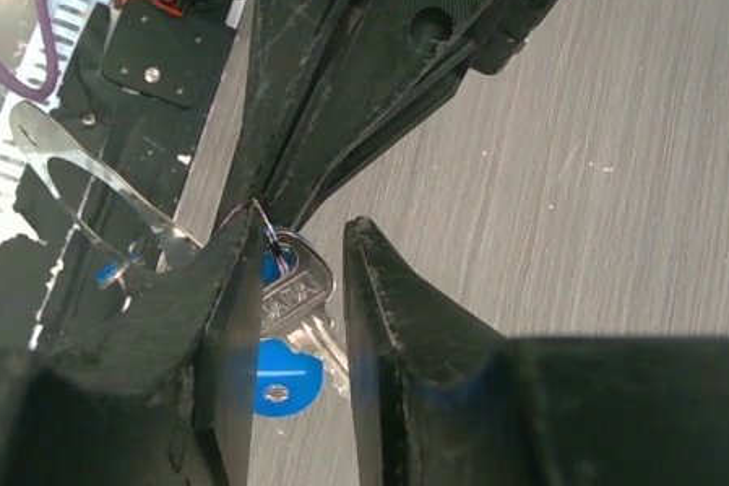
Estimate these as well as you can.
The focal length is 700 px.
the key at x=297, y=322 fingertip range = 3.0 centimeters
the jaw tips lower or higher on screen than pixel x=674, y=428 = higher
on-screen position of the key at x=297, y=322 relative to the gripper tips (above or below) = below
